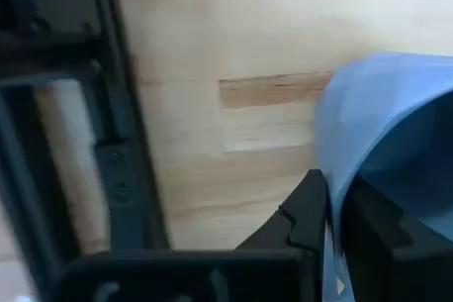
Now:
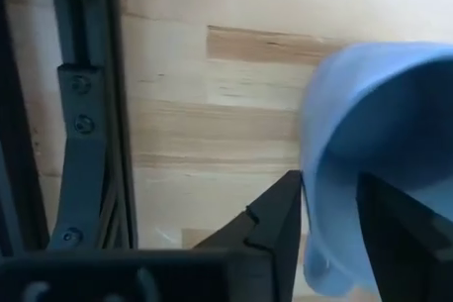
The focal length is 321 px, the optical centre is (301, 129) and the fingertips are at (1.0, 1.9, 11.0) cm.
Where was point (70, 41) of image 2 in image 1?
[99, 119]
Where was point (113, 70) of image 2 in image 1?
[139, 139]
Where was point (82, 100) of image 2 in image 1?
[117, 171]
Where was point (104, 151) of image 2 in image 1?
[142, 213]
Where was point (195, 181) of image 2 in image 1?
[229, 225]
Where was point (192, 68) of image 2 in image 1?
[209, 122]
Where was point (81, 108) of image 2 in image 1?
[117, 178]
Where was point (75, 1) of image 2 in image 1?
[99, 85]
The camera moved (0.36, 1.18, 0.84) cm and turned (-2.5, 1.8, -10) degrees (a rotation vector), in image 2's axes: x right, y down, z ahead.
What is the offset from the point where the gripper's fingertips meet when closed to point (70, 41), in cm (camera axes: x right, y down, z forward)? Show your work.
In image 1: (99, 119)
Lens distortion: small
Without the rotation = (99, 119) rotated by (2.5, -1.8, 10) degrees = (90, 68)
Parallax in y = 68 − 41 = 27 px
Pixels from centre = 68 − 129 = -61 px
Depth = (focal length × move down − pixels from centre × move ahead) ÷ parallax = (321 × 1.18 − (-61) × 0.84) ÷ 27 = (378.78 − (-51.24)) ÷ 27 = 430.02 ÷ 27 = 15.9 cm
Right of the camera ≈ -11.6 cm
Down from the camera ≈ -4.4 cm
From the fingertips = (right, down, depth) − fingertips = (-11.6, -4.4, 15.9) − (1.0, 1.9, 11.0) = (-12.6, -6.3, 4.9) cm
Would closing now pinch that exact spot? no
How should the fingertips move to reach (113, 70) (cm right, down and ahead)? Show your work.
In image 1: (139, 139)
Lens distortion: small
Without the rotation = (139, 139) rotated by (2.5, -1.8, 10) degrees = (128, 95)
Parallax in y = 95 − 70 = 25 px
Pixels from centre = 95 − 129 = -34 px
Depth = (focal length × move down − pixels from centre × move ahead) ÷ parallax = (321 × 1.18 − (-34) × 0.84) ÷ 25 = (378.78 − (-28.56)) ÷ 25 = 407.34 ÷ 25 = 16.3 cm
Right of the camera = (x − centre x) × depth ÷ focal length = (113 − 301) × 16.3 ÷ 321 = -9.5 cm
Down from the camera = (y − centre y) × depth ÷ focal length = (70 − 129) × 16.3 ÷ 321 = -3.0 cm
From the fingertips = (right, down, depth) − fingertips = (-9.5, -3.0, 16.3) − (1.0, 1.9, 11.0) = (-10.5, -4.9, 5.3) cm
Would closing now pinch that exact spot? no
